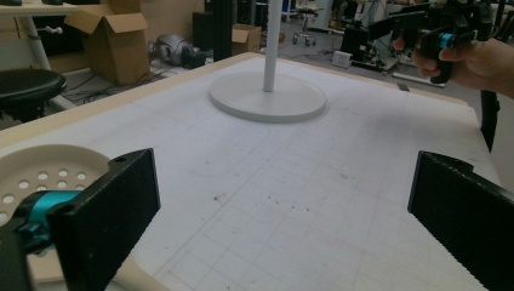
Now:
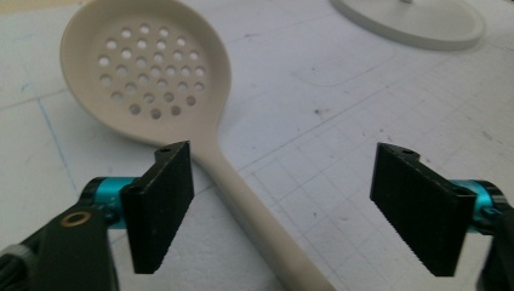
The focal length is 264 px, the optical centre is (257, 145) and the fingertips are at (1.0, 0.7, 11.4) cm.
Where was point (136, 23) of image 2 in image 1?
[33, 173]
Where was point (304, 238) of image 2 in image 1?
out of view
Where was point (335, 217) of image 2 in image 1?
[245, 284]
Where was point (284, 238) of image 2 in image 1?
out of view
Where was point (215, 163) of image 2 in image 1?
[132, 276]
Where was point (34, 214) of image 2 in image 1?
out of view
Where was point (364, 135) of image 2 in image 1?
[256, 205]
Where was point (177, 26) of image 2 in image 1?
[73, 164]
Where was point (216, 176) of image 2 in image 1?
[134, 288]
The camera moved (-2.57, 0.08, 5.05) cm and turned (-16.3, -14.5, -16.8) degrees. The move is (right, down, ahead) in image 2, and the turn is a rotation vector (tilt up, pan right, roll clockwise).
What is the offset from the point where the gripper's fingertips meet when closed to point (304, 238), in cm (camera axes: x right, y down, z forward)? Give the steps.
Match in image 1: out of view, so can't triangulate
Estimated depth ≈ 14.7 cm
Right of the camera = (x - centre x) * depth / focal length = (304 - 257) * 14.7 / 264 = 2.6 cm
Down from the camera = (y - centre y) * depth / focal length = (238 - 145) * 14.7 / 264 = 5.2 cm
Offset = (right, down, depth) - fingertips = (2.6, 5.2, 14.7) - (1.0, 0.7, 11.4) = (1.6, 4.5, 3.3) cm
If I closed now, would that point be between the fingertips? no
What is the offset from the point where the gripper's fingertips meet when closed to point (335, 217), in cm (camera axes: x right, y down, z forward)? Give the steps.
Match in image 1: (245, 284)
Lens distortion: small
Without the rotation = (245, 284) rotated by (16.3, 14.5, 16.8) degrees = (284, 201)
Parallax in x = 284 - 335 = -51 px
Pixels from centre = 284 - 257 = 27 px
Depth = (focal length * move right - pixels from centre * move ahead) / parallax = (264 * (-2.57) - 27 * 5.05) / (-51) = (-678.48 - 136.35) / (-51) = -814.83 / (-51) = 16.0 cm
Right of the camera = (x - centre x) * depth / focal length = (335 - 257) * 16.0 / 264 = 4.7 cm
Down from the camera = (y - centre y) * depth / focal length = (217 - 145) * 16.0 / 264 = 4.4 cm
Offset = (right, down, depth) - fingertips = (4.7, 4.4, 16.0) - (1.0, 0.7, 11.4) = (3.7, 3.7, 4.6) cm
If I closed now, would that point be between the fingertips? no
